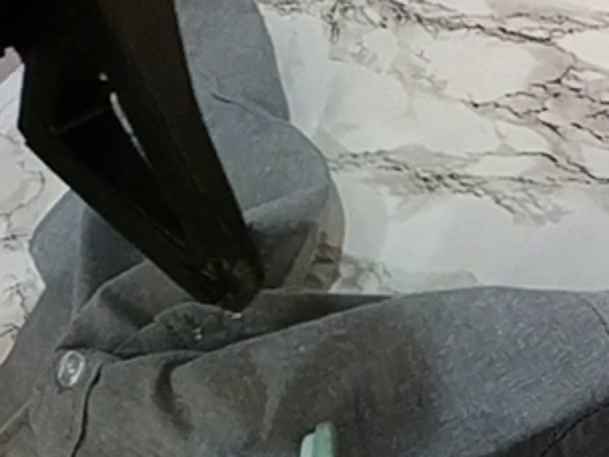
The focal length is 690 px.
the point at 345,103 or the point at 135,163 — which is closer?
the point at 135,163

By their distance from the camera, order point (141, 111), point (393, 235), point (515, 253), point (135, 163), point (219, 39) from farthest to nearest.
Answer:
point (219, 39) → point (393, 235) → point (515, 253) → point (135, 163) → point (141, 111)

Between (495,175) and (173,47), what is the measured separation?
0.20 m

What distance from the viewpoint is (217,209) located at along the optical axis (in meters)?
0.11

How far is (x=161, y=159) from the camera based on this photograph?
115 millimetres

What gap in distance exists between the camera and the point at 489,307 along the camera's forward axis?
152mm

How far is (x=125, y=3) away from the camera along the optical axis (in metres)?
0.11

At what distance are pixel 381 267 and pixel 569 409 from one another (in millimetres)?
145

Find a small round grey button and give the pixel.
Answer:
(69, 365)

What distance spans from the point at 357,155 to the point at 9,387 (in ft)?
0.69

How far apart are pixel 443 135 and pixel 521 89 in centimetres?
4.3

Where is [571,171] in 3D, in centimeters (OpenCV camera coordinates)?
(10.8, -2.3, 26.2)

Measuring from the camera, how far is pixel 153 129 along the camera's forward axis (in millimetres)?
112

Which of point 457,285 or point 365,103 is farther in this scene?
point 365,103

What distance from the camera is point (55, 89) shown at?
0.13 metres

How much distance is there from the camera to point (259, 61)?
0.36m

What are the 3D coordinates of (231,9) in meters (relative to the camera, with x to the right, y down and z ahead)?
(-0.043, -0.130, 0.391)

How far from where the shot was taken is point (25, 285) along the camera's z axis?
37.8 cm
